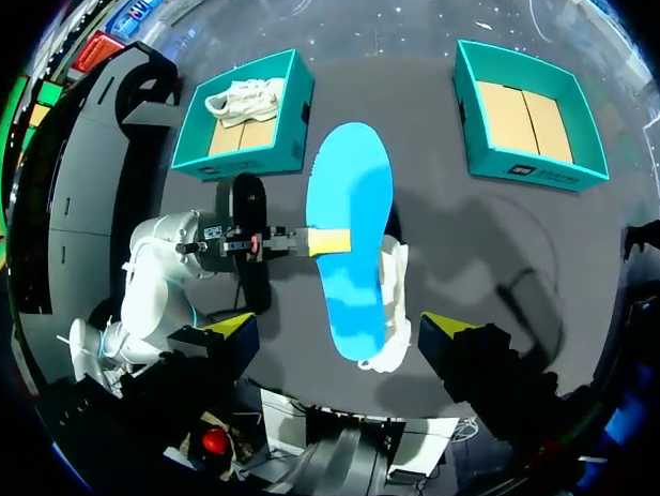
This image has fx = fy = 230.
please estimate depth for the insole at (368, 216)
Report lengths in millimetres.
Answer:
213 mm
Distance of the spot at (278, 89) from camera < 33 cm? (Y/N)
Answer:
N
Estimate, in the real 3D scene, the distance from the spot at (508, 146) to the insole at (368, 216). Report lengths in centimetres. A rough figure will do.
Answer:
46 cm
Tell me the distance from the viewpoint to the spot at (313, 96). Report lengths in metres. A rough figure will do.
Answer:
0.53 m
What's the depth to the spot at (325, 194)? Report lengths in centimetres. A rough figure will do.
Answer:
22 cm
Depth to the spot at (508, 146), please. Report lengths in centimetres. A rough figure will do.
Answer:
37 cm
